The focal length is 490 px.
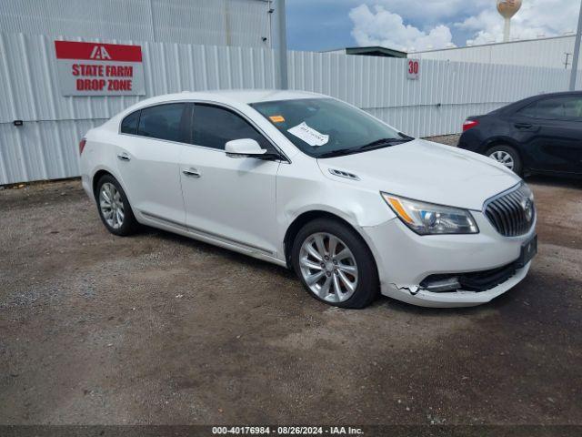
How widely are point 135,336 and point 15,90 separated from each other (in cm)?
637

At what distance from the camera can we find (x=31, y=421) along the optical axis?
8.45 ft

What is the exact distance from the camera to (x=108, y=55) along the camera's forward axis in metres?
8.69

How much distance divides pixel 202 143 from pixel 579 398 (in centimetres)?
340

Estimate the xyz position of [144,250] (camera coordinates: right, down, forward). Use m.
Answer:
(-1.55, 0.34, 5.17)

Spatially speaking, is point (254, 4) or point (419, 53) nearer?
point (254, 4)

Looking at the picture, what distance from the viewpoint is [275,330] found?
11.2ft

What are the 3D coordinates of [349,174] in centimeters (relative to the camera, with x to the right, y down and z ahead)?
(42, -32, 351)

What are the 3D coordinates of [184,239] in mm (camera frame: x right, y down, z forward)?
(-1202, 240, 5500)

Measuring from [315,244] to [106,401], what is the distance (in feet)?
5.78

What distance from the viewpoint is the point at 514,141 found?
7.67 meters

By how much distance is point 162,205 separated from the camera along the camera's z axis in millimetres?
4859

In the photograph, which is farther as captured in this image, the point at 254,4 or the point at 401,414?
the point at 254,4

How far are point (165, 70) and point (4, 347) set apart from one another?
7.08 meters

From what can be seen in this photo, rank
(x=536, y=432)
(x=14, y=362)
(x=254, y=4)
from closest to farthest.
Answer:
(x=536, y=432) → (x=14, y=362) → (x=254, y=4)

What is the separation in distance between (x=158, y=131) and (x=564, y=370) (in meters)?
3.98

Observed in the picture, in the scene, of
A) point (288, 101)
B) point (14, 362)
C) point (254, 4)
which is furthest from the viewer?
point (254, 4)

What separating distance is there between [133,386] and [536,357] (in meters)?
2.44

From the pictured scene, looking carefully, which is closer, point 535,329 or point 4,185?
point 535,329

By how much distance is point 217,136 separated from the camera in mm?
4352

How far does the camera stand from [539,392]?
268cm

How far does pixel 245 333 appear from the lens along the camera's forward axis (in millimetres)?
3389

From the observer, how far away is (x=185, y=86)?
31.5 feet
